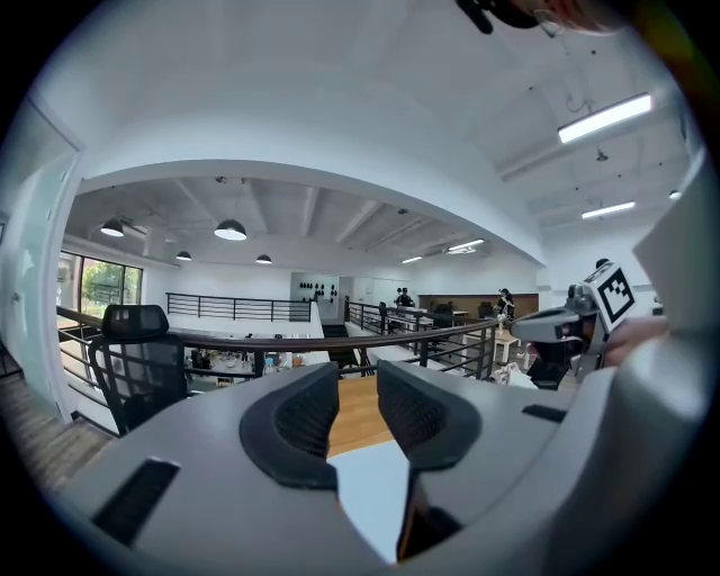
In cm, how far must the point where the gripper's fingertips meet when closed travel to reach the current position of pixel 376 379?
103.2

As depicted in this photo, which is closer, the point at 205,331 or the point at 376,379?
the point at 376,379

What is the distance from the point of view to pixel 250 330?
18.305 feet

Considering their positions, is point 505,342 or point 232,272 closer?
point 505,342

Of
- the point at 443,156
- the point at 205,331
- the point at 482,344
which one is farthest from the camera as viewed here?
the point at 205,331

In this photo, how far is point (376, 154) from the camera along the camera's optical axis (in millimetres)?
1244

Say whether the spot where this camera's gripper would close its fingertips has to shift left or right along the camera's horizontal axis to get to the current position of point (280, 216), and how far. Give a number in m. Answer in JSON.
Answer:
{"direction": "left", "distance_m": 2.301}

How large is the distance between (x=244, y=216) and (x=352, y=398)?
5.423 metres

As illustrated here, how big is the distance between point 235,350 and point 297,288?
21.188 ft

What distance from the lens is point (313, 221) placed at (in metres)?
5.199

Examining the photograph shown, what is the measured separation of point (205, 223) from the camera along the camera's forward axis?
13.420ft

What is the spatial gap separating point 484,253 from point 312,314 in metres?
6.587

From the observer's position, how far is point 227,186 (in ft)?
9.417

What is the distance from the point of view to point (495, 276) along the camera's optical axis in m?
4.764

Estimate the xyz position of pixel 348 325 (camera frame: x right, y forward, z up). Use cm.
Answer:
(-34.7, 673.5, -177.2)

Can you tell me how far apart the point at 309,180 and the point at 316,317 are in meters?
4.944

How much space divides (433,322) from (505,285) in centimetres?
315.4

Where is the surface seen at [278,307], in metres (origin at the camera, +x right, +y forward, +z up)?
(-3.054, 6.218, -0.997)

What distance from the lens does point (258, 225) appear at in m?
4.929

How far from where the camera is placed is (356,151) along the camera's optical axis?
1.175m

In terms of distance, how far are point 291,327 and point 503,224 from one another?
6.905 m

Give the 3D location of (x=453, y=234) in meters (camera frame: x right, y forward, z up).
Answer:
(3.249, 5.088, 1.597)

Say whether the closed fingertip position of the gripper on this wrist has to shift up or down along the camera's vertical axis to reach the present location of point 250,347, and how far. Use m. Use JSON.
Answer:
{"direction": "down", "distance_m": 0.334}

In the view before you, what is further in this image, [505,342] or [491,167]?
[491,167]

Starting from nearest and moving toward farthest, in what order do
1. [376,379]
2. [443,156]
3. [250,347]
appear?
[250,347], [376,379], [443,156]

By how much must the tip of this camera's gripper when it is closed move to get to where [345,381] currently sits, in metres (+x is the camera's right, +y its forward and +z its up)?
(-0.072, 0.813, -0.544)

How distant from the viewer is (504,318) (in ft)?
7.516
